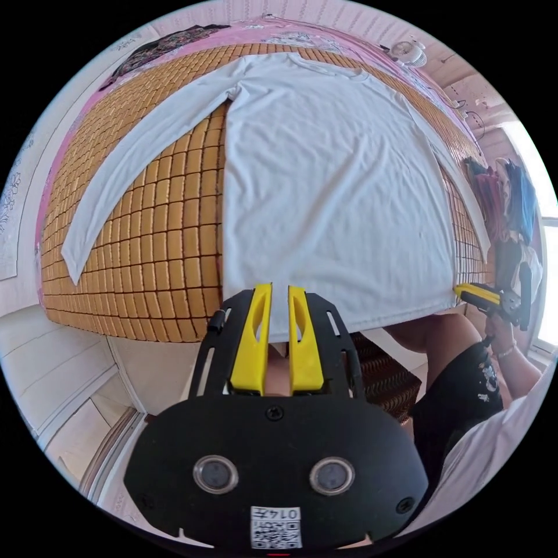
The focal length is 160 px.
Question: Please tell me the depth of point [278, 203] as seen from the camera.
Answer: Point [278, 203] sits about 18.7 cm away.

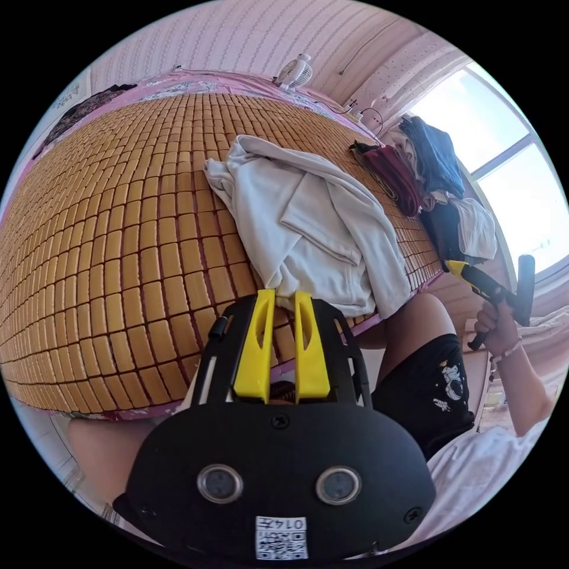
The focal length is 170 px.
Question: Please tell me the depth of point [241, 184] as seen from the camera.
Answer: Point [241, 184] sits about 16.2 cm away.

